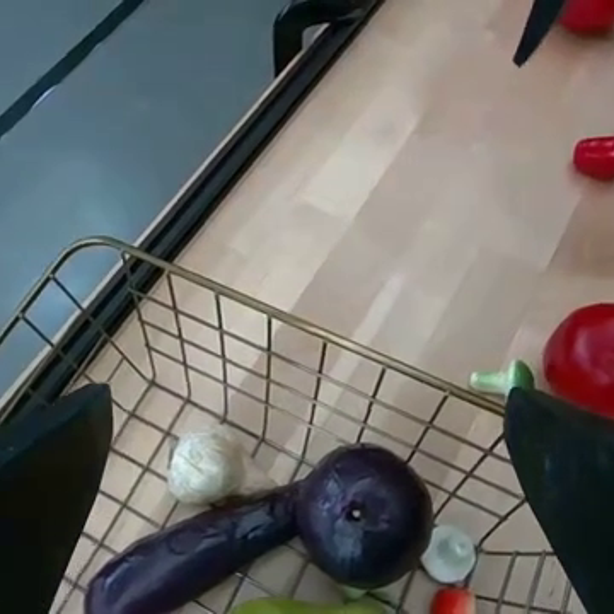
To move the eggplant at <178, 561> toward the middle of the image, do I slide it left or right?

right

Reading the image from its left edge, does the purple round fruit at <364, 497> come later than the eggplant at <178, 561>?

yes

